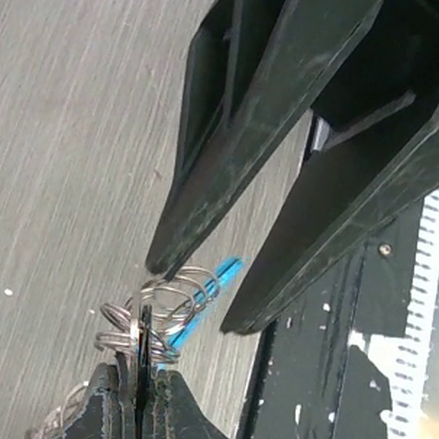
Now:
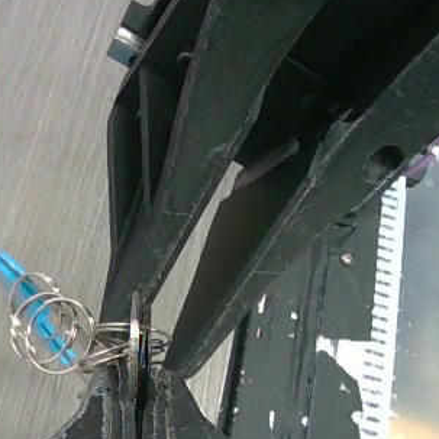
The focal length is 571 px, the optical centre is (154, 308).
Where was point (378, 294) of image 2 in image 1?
[415, 289]
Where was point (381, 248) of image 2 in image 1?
[422, 241]
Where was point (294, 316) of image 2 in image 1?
[327, 307]
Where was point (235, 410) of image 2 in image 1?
[260, 402]
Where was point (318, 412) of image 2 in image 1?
[345, 408]
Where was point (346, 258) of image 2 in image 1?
[385, 250]
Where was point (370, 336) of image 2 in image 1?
[404, 333]
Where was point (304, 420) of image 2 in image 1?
[331, 417]
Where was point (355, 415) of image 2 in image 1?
[384, 413]
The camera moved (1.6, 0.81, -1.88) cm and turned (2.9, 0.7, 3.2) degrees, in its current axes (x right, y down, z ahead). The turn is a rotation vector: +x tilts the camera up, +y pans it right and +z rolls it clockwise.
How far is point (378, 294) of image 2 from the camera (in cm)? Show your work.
Same point in image 1: (415, 289)
Lens distortion: small
With the camera's turn undone = (415, 289) rotated by (-2.9, -0.7, -3.2) degrees = (406, 304)
Disparity in x = 406 − 378 = 28 px
Pixels from centre = 406 − 154 = 252 px
Depth = (focal length × move right − pixels from centre × move ahead) / disparity = (571 × 1.6 − 252 × (-1.88)) / 28 = (913.6 − (-473.76)) / 28 = 1387.36 / 28 = 49.5 cm
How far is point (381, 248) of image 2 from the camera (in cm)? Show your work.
Same point in image 1: (422, 241)
Lens distortion: small
With the camera's turn undone = (422, 241) rotated by (-2.9, -0.7, -3.2) degrees = (409, 256)
Disparity in x = 409 − 381 = 28 px
Pixels from centre = 409 − 154 = 255 px
Depth = (focal length × move right − pixels from centre × move ahead) / disparity = (571 × 1.6 − 255 × (-1.88)) / 28 = (913.6 − (-479.4)) / 28 = 1393 / 28 = 49.8 cm
